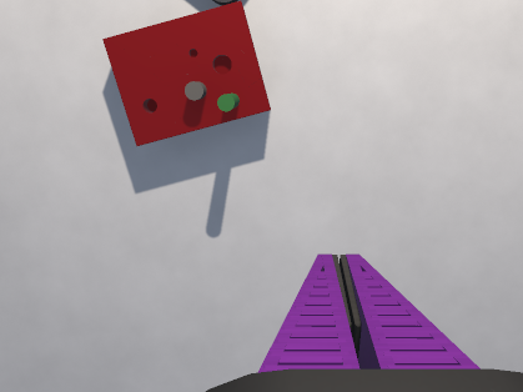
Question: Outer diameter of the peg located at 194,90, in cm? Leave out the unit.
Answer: 1.5

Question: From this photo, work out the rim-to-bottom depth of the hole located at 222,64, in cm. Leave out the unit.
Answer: 0.9

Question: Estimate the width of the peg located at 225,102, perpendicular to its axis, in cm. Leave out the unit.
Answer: 1.3

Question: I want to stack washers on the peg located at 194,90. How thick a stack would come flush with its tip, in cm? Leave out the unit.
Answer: 2.2

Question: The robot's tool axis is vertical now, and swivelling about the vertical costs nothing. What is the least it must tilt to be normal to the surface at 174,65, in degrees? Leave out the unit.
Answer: 0

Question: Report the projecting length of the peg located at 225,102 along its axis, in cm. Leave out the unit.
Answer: 6.1

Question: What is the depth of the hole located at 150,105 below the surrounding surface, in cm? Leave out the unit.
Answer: 1.5

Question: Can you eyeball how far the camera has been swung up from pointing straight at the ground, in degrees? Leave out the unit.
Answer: 13

